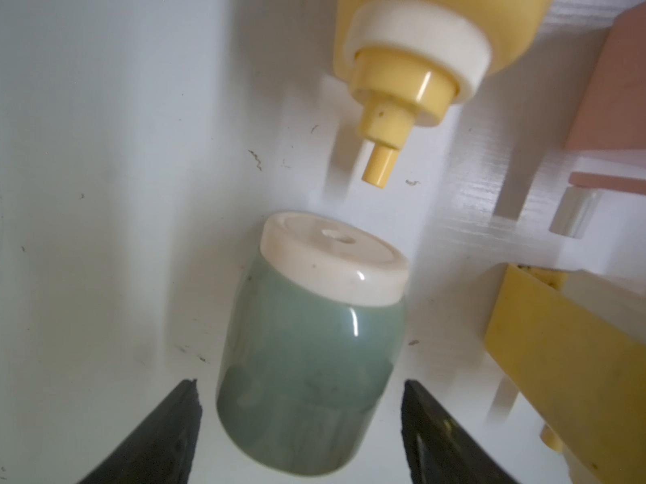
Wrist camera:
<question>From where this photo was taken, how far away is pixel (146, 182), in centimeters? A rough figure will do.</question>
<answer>14 centimetres</answer>
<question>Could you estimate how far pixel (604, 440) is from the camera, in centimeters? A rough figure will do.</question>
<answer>9 centimetres</answer>
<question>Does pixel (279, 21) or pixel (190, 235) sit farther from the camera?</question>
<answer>Pixel (190, 235)</answer>
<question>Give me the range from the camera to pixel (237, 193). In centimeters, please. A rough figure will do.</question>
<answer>14 centimetres</answer>
